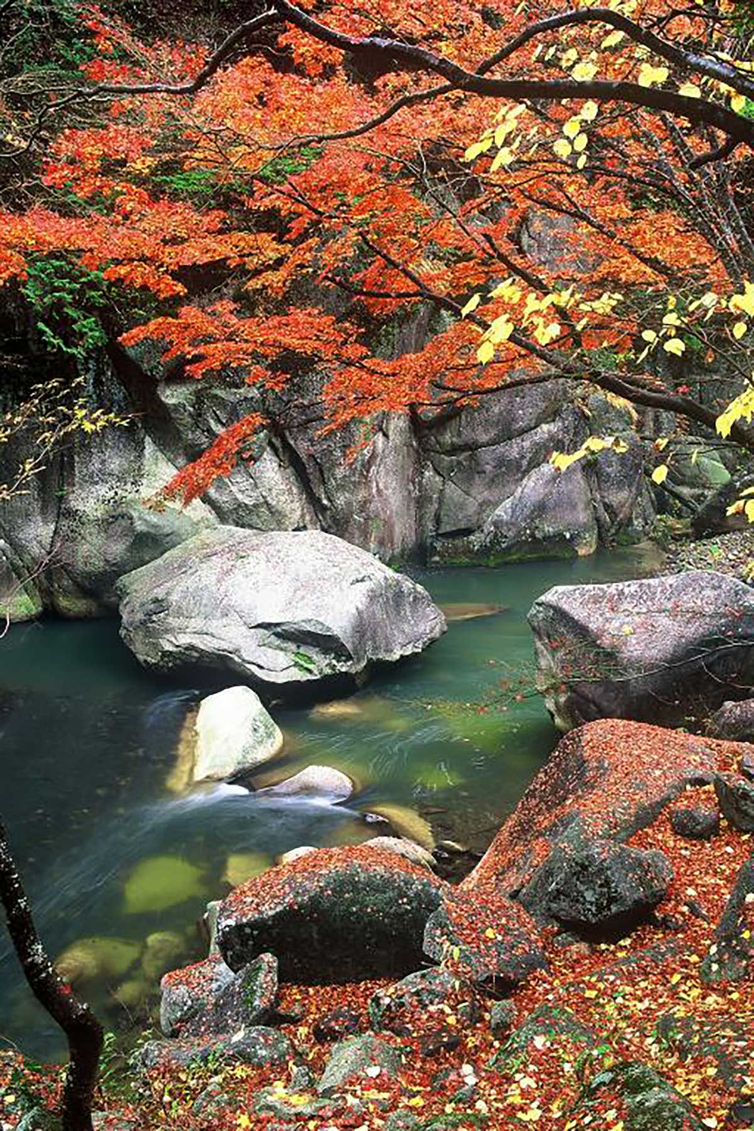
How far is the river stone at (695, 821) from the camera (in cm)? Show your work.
Edge pixels: (670, 822), (720, 822)
Physical size ≈ 34.8 cm
Apparent size = 720 − 670 = 50 px
Focal length ≈ 790 px
Depth = focal length × physical size / apparent size = 790 × 34.8 / 50 = 549.8 cm
